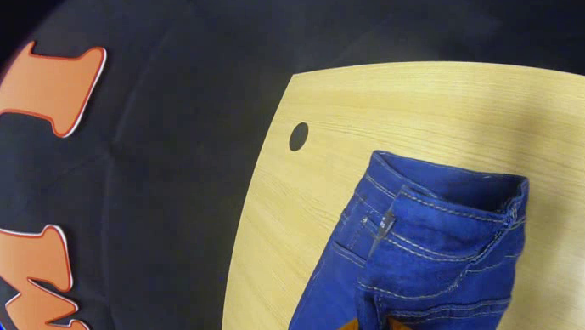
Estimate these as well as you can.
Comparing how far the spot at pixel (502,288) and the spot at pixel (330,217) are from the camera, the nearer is the spot at pixel (502,288).
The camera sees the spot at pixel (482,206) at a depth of 6.8 inches.
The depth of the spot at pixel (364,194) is 11.2 inches.
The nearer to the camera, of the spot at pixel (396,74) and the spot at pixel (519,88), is the spot at pixel (519,88).
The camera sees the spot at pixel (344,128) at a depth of 14.3 inches.
